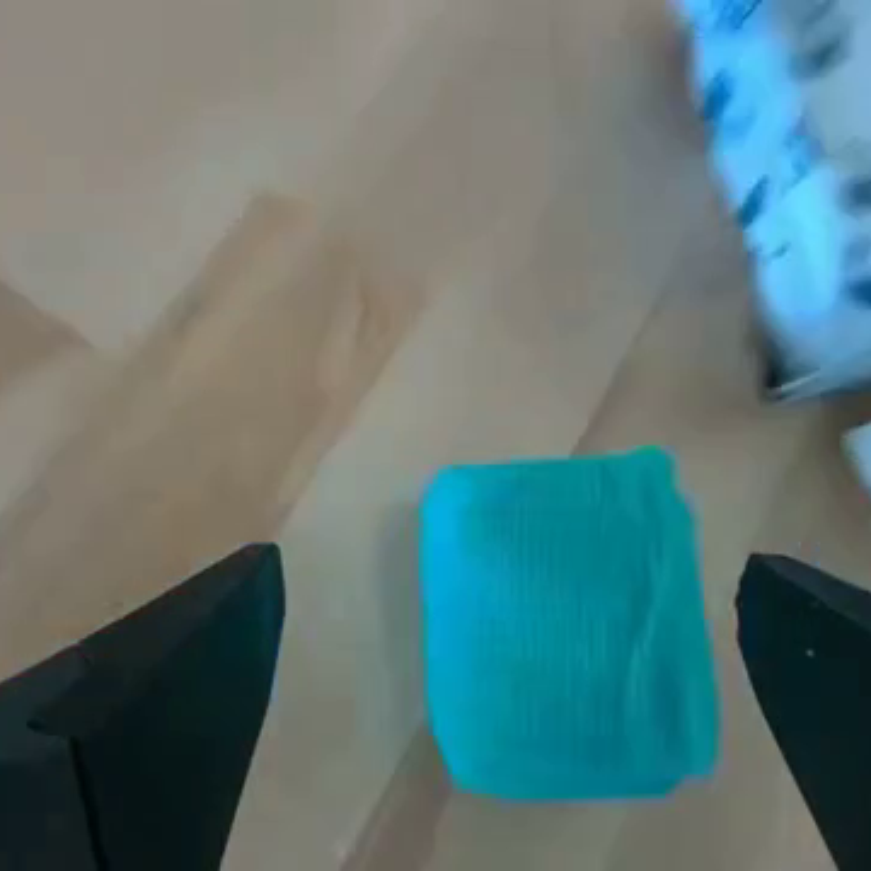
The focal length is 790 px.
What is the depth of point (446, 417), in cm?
16.8
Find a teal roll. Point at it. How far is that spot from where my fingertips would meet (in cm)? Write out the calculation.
Where the fingertips would meet: at (512, 579), depth ≈ 11.0 cm
Teal roll: at (567, 623), depth ≈ 12.1 cm
Forward = object depth − fingertip depth = 12.1 − 11.0 = 1.1 cm
Right of the fingertips ≈ 1.0 cm
Down from the fingertips ≈ 0.9 cm
Straight-line distance = √(forward² + right² + down²) = √(1.1² + 1.0² + 0.9²) = 1.7 cm
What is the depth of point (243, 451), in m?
0.156
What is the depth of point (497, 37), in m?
0.188
